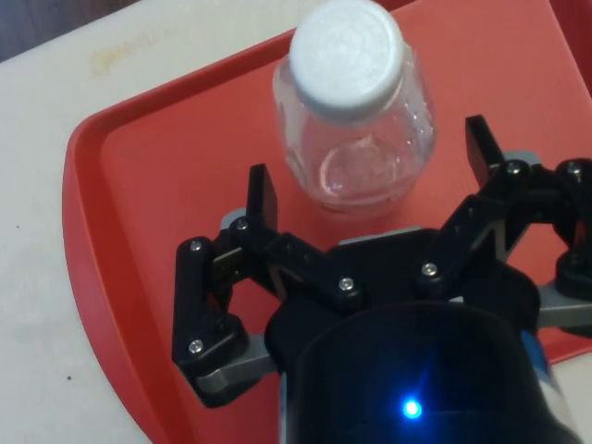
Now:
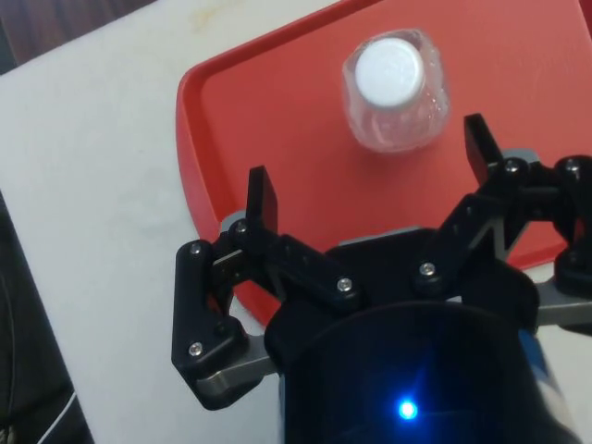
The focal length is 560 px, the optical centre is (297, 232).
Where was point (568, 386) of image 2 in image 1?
out of view
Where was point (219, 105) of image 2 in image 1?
[125, 166]
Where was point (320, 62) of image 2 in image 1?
[254, 112]
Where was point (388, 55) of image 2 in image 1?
[342, 22]
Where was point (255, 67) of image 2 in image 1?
[172, 117]
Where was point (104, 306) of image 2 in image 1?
out of view
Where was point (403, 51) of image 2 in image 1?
[369, 14]
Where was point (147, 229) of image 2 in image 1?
[22, 330]
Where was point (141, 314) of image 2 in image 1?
out of view
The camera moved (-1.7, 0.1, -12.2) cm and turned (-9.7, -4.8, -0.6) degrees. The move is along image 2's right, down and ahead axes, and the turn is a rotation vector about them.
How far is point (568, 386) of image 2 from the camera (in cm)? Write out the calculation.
Same point in image 1: out of view, so can't triangulate
Estimated depth: about 48.2 cm
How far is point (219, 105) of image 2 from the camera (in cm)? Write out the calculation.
Same point in image 1: (125, 166)
Lens distortion: small
With the camera's turn undone = (125, 166) rotated by (9.7, 4.8, 0.6) degrees = (171, 68)
Parallax in x = 171 - 219 = -48 px
Pixels from centre = 171 - 297 = -126 px
Depth = (focal length * move right - pixels from centre * move ahead) / parallax = (560 * (-1.7) - (-126) * (-12.2)) / (-48) = (-952 - 1537.2) / (-48) = -2489.2 / (-48) = 51.9 cm
